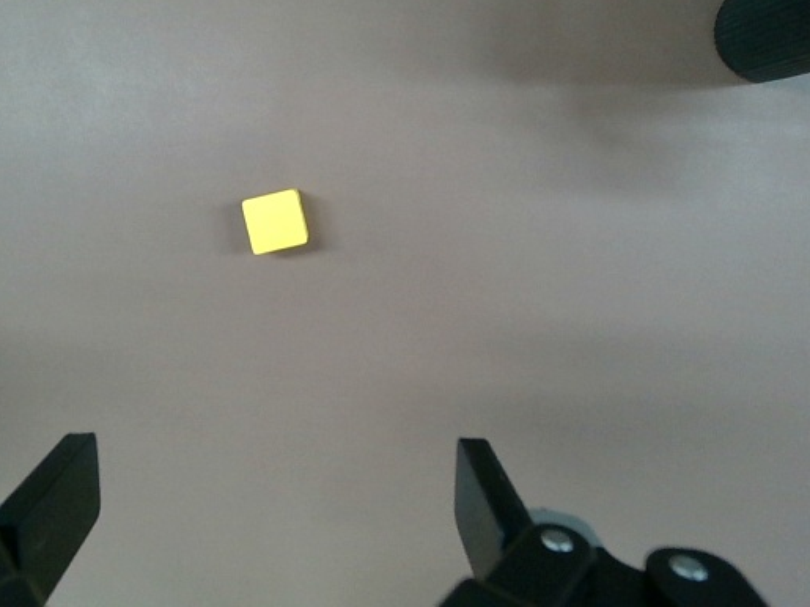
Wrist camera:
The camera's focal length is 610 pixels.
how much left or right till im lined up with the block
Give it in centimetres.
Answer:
2.9 cm left
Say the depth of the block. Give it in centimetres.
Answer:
53.9 cm
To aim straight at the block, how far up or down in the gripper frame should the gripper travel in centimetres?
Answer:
2.4 cm up
